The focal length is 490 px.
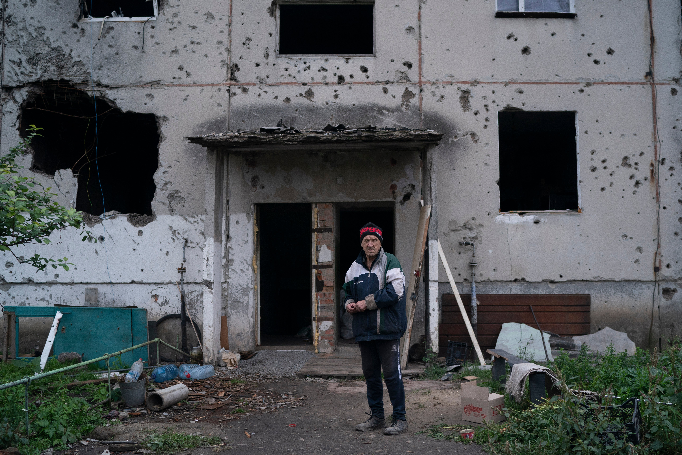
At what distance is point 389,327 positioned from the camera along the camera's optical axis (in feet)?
14.7

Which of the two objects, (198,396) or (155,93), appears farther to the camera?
(155,93)

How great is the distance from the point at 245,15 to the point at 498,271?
599 centimetres

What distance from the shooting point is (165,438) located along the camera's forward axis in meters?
4.43

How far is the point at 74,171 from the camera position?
29.2 ft

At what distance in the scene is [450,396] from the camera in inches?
233

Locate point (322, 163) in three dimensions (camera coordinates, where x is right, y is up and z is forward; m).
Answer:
(-0.31, 1.08, 8.28)

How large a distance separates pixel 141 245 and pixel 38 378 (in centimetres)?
351

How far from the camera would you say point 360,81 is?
817 centimetres

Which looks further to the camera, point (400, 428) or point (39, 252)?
point (39, 252)

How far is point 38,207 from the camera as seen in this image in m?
4.37

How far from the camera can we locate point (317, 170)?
8.28m

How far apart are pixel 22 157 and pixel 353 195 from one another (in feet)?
18.7

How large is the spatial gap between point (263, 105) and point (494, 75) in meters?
3.87

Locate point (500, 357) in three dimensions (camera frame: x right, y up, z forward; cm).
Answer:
(187, -152, 571)

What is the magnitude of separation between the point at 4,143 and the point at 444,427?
828 centimetres

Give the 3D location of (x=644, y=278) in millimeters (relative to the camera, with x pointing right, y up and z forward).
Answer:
(4847, -819, 7797)

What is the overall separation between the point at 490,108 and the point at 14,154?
21.8 ft

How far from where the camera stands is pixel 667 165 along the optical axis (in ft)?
25.9

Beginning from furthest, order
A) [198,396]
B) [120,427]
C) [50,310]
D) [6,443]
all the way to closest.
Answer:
[50,310]
[198,396]
[120,427]
[6,443]

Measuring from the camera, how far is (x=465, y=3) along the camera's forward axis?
817 cm

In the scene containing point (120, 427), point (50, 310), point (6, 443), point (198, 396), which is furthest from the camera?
point (50, 310)

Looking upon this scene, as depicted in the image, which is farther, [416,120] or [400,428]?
[416,120]
